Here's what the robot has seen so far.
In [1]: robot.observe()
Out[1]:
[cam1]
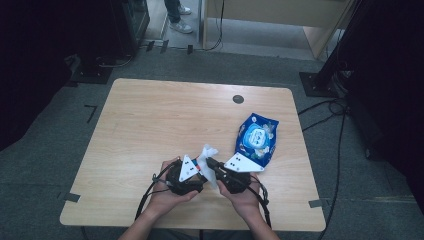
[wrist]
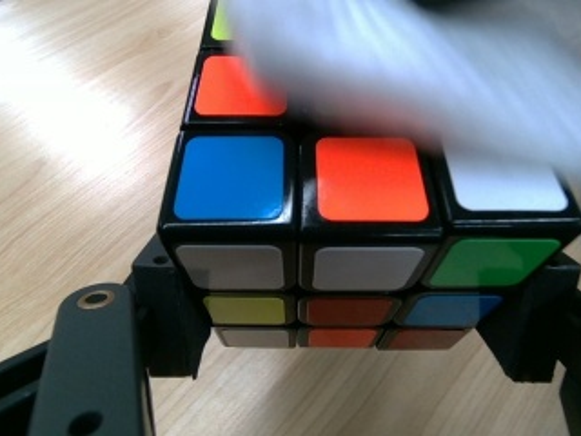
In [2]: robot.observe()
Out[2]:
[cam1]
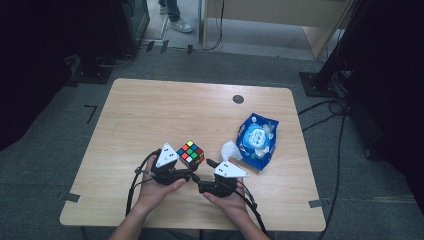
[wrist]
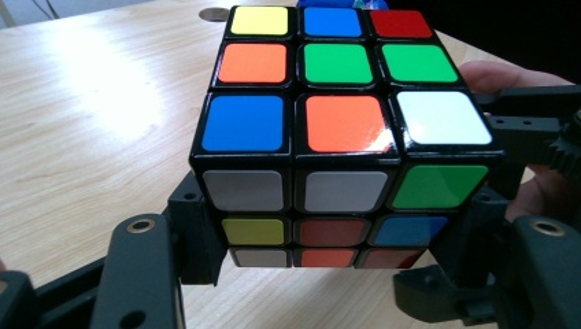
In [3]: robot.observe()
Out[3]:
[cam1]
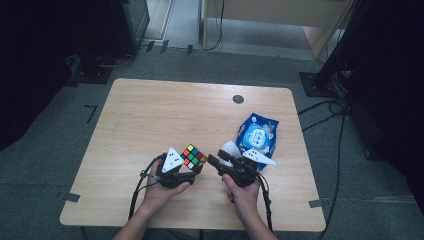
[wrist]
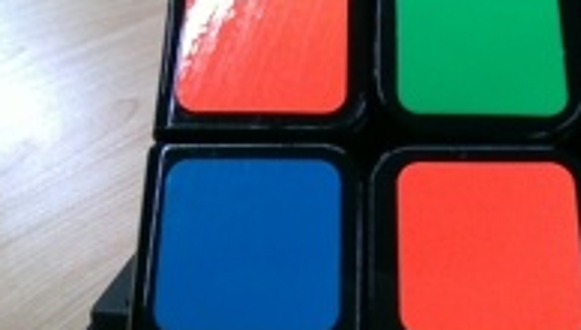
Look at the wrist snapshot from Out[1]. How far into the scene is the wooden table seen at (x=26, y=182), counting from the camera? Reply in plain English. The wooden table seen at (x=26, y=182) has a depth from the camera of 0.218 meters.
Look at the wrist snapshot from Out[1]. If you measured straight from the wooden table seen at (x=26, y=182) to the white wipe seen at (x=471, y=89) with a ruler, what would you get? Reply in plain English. The Euclidean distance from the wooden table seen at (x=26, y=182) to the white wipe seen at (x=471, y=89) measures 0.234 meters.
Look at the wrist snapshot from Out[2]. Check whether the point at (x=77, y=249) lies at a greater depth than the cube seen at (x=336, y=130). Yes
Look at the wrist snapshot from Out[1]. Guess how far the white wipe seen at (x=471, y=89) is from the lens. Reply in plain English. In camera coordinates, the white wipe seen at (x=471, y=89) has a depth of 0.061 meters.
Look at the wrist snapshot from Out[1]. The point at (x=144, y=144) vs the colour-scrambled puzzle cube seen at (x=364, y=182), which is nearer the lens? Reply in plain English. Looking at the point at (x=144, y=144) and the colour-scrambled puzzle cube seen at (x=364, y=182), what sits nearer the lens is the colour-scrambled puzzle cube seen at (x=364, y=182).
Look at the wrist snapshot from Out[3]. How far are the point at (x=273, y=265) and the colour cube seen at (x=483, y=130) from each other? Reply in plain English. The direct distance between the point at (x=273, y=265) and the colour cube seen at (x=483, y=130) works out to 0.025 meters.
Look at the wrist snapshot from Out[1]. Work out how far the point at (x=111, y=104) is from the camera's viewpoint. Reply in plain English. The camera sees the point at (x=111, y=104) at a depth of 0.255 meters.
